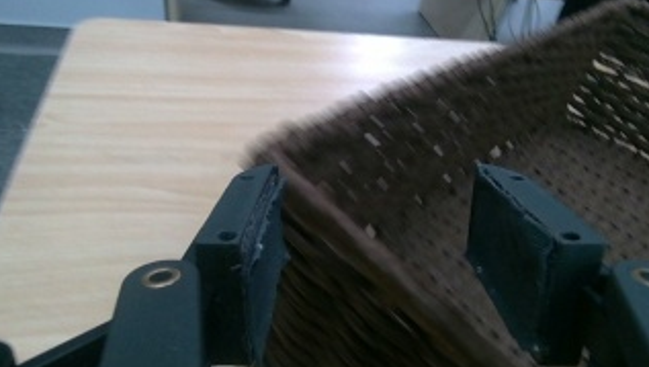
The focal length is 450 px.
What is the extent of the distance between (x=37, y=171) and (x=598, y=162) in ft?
1.337

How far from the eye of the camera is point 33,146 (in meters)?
0.294

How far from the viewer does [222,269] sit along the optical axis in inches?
2.83

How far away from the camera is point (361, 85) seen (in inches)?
16.76

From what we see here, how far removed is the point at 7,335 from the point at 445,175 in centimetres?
25.2

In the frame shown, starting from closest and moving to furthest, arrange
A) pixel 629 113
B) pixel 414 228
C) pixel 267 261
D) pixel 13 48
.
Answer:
pixel 267 261, pixel 414 228, pixel 629 113, pixel 13 48

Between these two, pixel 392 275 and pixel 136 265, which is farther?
pixel 136 265

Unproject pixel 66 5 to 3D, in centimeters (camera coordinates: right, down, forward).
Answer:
(-79.7, -55.1, 136.3)

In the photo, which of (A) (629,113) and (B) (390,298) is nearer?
(B) (390,298)

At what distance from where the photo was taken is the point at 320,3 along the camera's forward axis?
2038mm

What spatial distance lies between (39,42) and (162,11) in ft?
1.345

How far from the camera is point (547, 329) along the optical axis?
76 mm

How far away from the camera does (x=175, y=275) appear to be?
68mm

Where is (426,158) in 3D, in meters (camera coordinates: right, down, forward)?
(0.060, -0.015, 0.260)

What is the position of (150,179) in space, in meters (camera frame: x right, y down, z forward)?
(-0.113, -0.003, 0.289)

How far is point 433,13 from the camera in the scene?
6.730 feet

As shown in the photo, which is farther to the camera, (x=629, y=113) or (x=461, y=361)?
(x=629, y=113)

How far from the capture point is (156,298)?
0.062m

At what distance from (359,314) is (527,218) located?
2.22 inches

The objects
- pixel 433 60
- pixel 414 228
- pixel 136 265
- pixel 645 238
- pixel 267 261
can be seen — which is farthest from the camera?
pixel 433 60

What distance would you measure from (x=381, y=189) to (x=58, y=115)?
0.240m

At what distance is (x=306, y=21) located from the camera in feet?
6.122

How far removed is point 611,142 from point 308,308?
1.212ft
